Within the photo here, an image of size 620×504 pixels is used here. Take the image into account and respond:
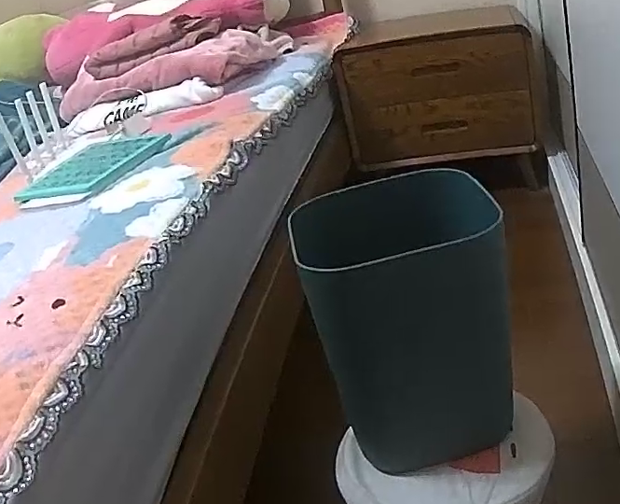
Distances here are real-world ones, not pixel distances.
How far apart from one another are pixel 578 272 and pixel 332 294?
0.828 metres

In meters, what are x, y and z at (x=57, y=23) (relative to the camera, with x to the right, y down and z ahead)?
(-0.765, -0.704, 1.907)

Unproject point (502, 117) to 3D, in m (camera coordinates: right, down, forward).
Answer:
(0.475, -0.359, 1.716)

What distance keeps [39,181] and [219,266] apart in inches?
17.60

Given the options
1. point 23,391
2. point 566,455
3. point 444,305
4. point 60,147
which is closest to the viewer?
point 23,391

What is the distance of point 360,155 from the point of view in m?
1.834

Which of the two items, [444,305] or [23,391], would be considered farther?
[444,305]

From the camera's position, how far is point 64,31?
71.84 inches

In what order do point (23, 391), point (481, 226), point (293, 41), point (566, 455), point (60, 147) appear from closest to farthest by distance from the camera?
point (23, 391)
point (481, 226)
point (566, 455)
point (60, 147)
point (293, 41)

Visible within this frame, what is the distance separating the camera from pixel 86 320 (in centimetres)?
67.7

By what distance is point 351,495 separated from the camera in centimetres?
77.9

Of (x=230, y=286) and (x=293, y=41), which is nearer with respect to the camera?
(x=230, y=286)

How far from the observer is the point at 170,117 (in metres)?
1.372

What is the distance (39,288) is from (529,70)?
4.334 feet

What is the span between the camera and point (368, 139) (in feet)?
5.943

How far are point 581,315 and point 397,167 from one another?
2.371 ft

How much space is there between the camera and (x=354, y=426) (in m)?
0.793

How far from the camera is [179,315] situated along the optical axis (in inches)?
32.14

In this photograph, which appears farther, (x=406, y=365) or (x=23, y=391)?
(x=406, y=365)

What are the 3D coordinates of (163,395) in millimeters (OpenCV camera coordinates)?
(-165, 152, 749)

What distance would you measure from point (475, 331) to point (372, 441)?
186mm

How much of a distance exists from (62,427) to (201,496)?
0.227 metres

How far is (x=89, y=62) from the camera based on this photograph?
1.525m
